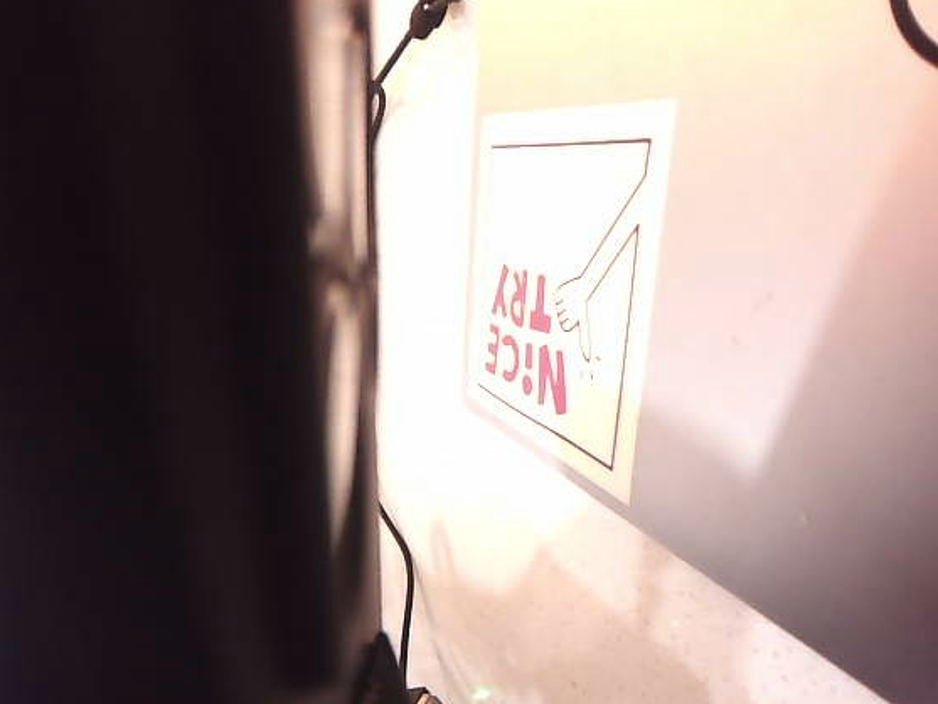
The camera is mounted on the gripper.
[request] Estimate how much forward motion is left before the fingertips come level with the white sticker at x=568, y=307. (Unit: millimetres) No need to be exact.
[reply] 117 mm
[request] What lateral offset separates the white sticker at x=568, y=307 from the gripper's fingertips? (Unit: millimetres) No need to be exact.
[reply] Right 48 mm
